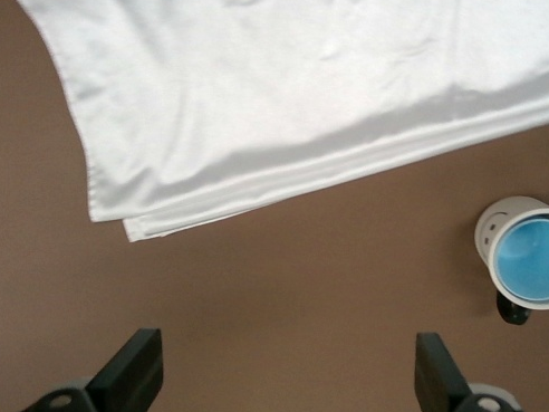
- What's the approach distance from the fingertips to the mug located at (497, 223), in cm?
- Around 24.4 cm
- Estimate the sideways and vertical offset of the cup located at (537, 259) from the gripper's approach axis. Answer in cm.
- Right 23.5 cm; down 3.4 cm
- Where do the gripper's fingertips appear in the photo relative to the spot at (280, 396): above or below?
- Above
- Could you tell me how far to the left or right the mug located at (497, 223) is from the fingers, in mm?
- Right 180 mm
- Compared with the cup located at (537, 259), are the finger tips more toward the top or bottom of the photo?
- Bottom
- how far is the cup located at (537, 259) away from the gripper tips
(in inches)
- Around 14.3 in
